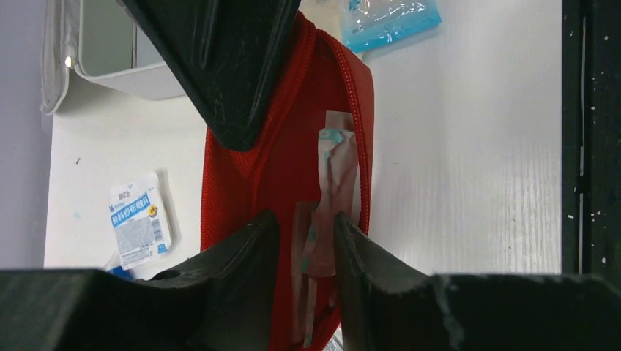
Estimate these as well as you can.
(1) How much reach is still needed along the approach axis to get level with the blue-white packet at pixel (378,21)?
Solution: approximately 9.5 inches
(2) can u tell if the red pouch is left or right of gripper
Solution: left
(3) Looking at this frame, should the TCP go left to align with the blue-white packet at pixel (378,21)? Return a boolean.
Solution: false
